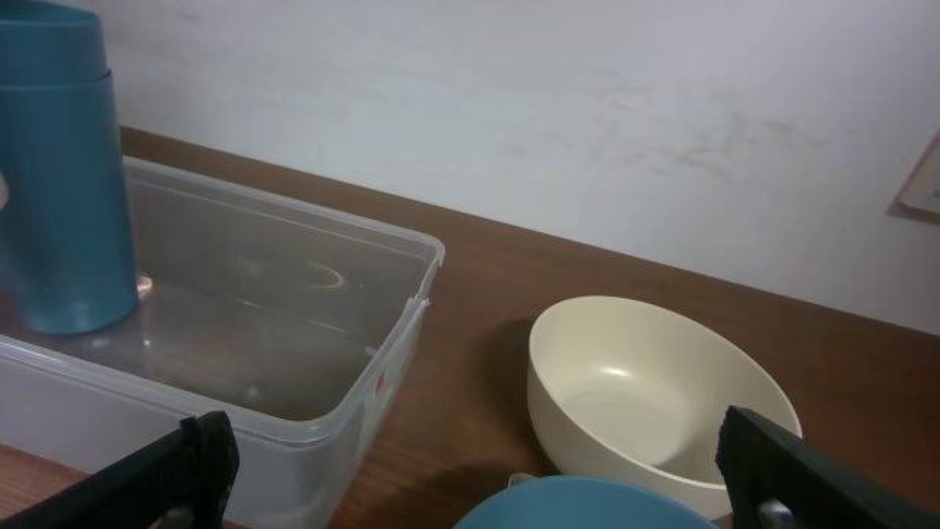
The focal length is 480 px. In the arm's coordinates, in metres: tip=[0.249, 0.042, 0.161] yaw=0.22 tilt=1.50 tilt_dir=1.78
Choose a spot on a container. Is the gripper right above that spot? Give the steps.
Container: pixel (269, 332)
Spot straight below the gripper: below the picture
Error right in the picture ≈ -0.126 m
Error up in the picture ≈ 0.229 m
Picture right, in the arm's axes = (cos(yaw), sin(yaw)) = (cos(0.22), sin(0.22)) = (0.976, 0.218)
Picture up, in the arm's axes = (-sin(yaw), cos(yaw)) = (-0.218, 0.976)
Move = error right × picture right + error up × picture up = -0.126 × (0.976, 0.218) + 0.229 × (-0.218, 0.976) = (-0.173, 0.196) m
Goal = tip + move = (0.249, 0.042) + (-0.173, 0.196) = (0.076, 0.238) m
Length of the move = √((-0.173)² + 0.196²) = 0.261 m
Lined up (within 0.02 m)? 0.261 ≥ 0.02, so no
